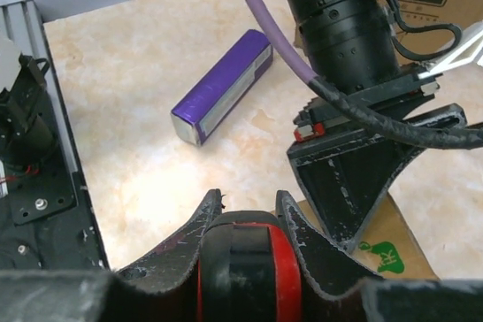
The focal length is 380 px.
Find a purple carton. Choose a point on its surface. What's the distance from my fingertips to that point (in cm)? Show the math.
Where the fingertips would meet: pixel (253, 198), depth ≈ 14.9 cm
Purple carton: pixel (218, 92), depth ≈ 49.7 cm
Forward = object depth − fingertip depth = 49.7 − 14.9 = 34.8 cm
Right of the fingertips ≈ -5.5 cm
Down from the fingertips ≈ -9.0 cm
Straight-line distance = √(forward² + right² + down²) = √(34.8² + (-5.5)² + (-9.0)²) = 36.4 cm
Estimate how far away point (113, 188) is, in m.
0.476
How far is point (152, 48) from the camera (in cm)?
60.2
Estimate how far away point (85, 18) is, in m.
0.631
